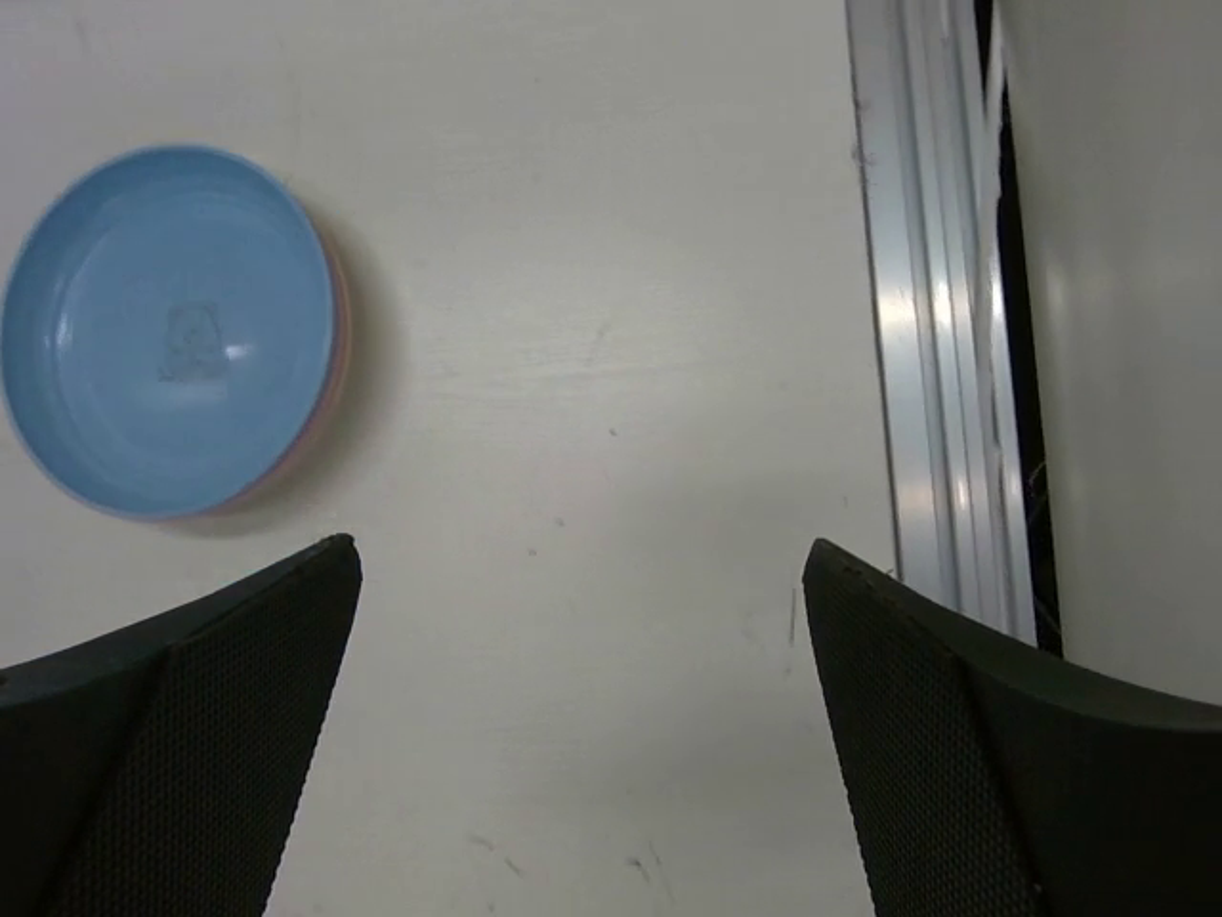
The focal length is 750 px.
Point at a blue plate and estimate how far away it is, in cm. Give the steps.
Pixel: (167, 325)
Endpoints: (168, 148), (168, 516)
Apparent size = 516 - 148 = 368 px
Actual size ≈ 19.8 cm
Depth = focal length · actual size / apparent size = 750 · 19.8 / 368 = 40.4 cm
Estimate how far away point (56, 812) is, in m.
0.069
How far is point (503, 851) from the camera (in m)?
0.409
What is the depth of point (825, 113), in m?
0.399
